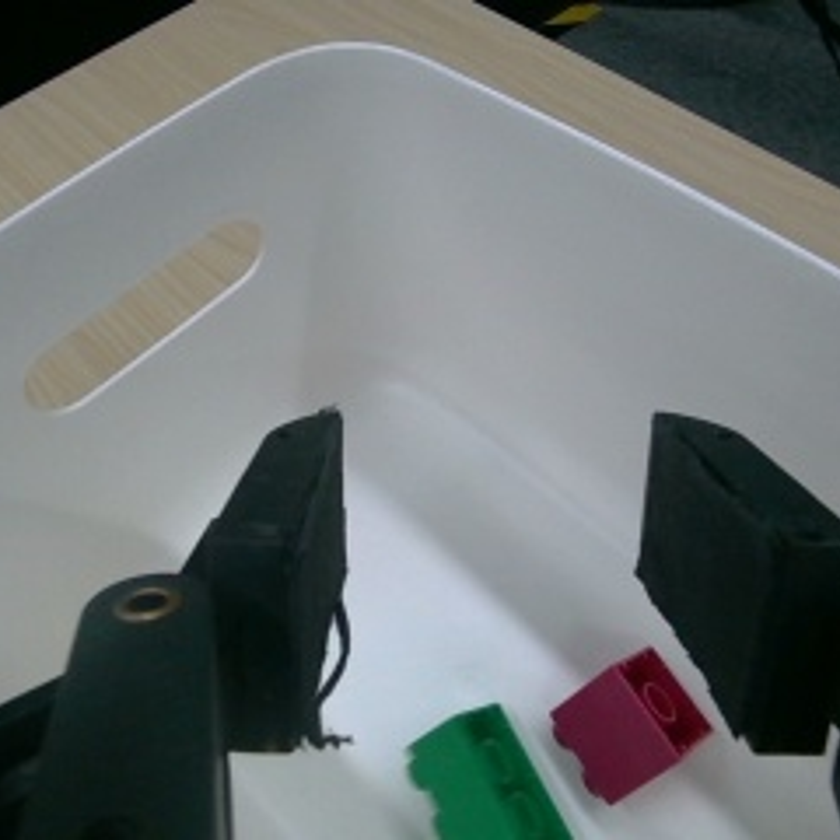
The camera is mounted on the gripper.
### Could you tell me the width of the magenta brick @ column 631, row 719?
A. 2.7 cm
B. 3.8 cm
B

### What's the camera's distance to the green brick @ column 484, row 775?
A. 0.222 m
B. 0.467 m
A

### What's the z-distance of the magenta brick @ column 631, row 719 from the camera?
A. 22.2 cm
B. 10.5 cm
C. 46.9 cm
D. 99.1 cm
A

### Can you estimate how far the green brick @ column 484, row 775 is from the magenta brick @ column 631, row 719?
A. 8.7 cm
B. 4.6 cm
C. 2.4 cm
B

